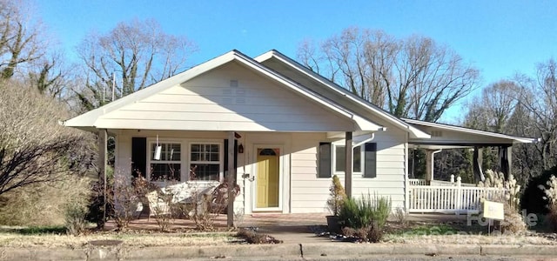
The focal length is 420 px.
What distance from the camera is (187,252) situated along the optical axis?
23.1 feet

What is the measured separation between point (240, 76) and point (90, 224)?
4558 millimetres

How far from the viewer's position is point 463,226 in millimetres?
9969

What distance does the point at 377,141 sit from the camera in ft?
40.2

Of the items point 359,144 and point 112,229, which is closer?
point 112,229

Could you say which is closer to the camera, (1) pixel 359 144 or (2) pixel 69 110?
(1) pixel 359 144

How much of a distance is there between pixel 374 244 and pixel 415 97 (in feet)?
114

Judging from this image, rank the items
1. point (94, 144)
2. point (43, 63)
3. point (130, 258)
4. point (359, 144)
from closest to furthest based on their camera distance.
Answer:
1. point (130, 258)
2. point (359, 144)
3. point (94, 144)
4. point (43, 63)

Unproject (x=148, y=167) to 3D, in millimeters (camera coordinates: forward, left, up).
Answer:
(11047, 3404, -968)

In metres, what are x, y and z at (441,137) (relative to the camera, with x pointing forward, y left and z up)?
(13.65, -5.27, -0.24)

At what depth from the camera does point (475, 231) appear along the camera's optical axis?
9.14m

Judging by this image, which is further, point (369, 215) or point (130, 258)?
point (369, 215)

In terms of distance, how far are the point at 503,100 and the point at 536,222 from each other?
31824 millimetres

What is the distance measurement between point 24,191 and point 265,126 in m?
6.11

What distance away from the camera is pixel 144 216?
10594 mm

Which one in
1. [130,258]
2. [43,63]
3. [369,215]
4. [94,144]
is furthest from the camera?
[43,63]

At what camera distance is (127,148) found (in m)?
11.0

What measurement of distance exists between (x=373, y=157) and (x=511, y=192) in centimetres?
388

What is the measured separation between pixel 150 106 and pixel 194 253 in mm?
3385

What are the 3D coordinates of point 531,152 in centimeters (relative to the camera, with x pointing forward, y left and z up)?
(2622, -1570, -138)

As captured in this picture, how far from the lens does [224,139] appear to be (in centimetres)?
1149

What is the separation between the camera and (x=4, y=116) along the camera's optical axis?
12992 mm

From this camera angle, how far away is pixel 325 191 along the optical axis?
1206cm
